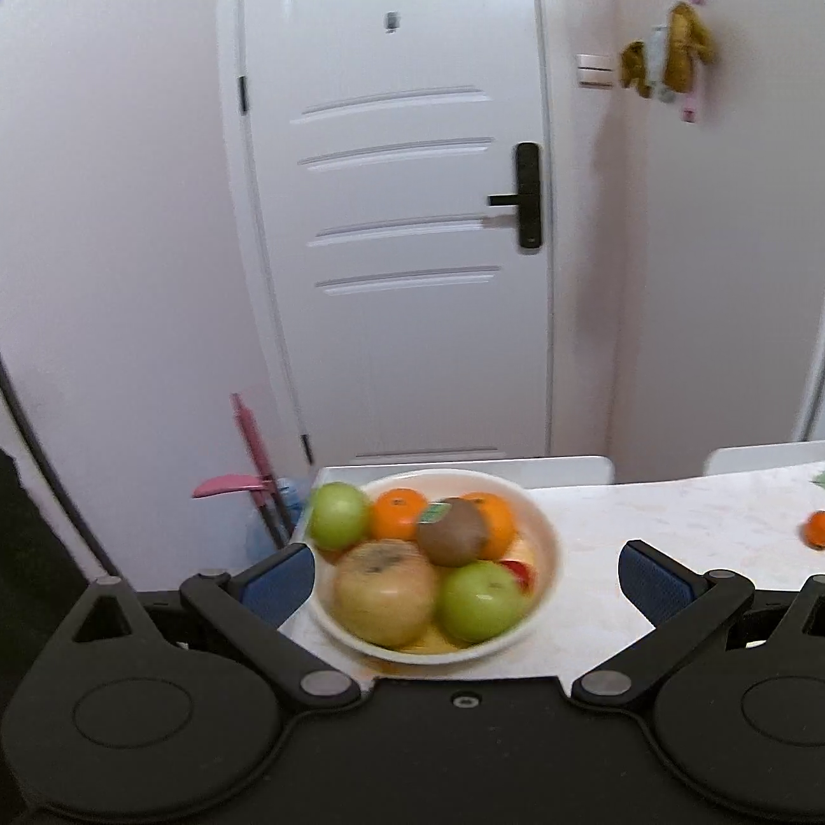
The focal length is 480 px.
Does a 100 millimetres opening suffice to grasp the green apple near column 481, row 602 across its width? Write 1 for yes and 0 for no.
1
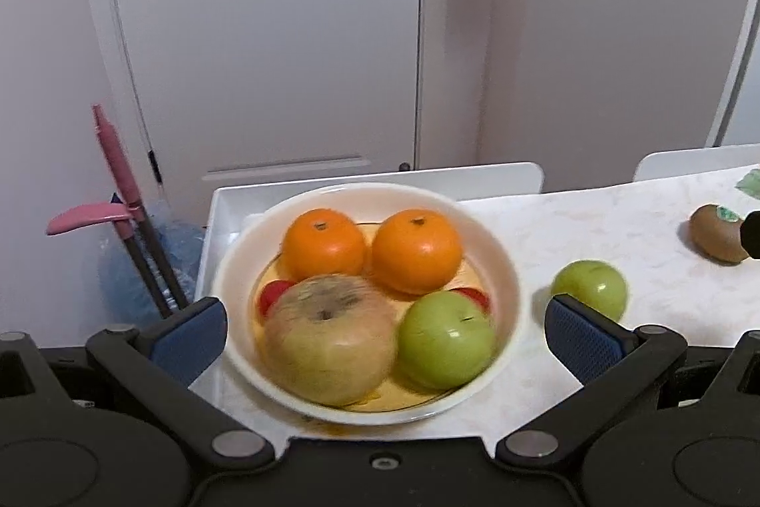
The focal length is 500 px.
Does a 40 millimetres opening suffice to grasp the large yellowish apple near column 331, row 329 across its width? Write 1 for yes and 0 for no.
0
